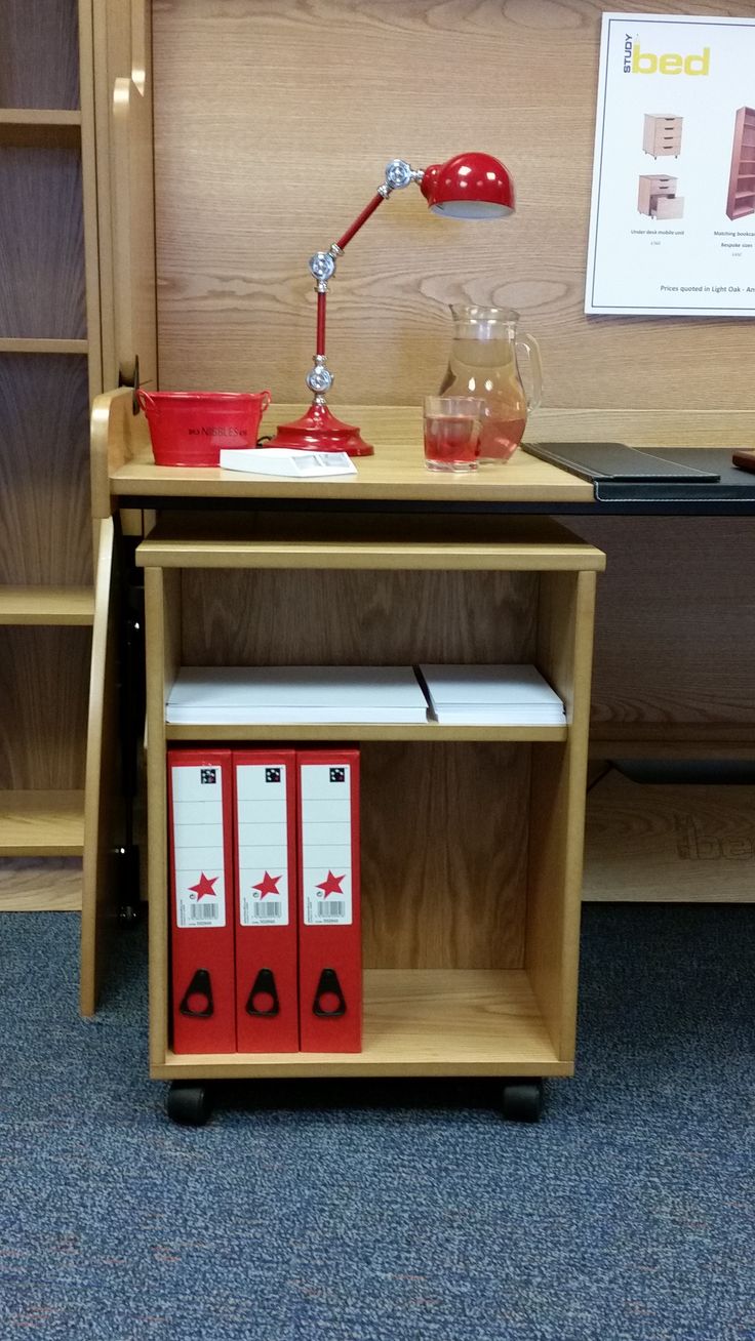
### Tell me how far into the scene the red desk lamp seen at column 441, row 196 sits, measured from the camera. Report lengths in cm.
214.4 cm.

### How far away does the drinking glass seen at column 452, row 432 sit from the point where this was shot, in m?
2.033 m.

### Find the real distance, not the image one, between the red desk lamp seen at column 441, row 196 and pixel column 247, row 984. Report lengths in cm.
91.8 cm.

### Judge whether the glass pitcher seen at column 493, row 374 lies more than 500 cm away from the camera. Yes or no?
No.

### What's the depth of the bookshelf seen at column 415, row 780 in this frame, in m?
2.257 m.

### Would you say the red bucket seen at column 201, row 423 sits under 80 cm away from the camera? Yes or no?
No.

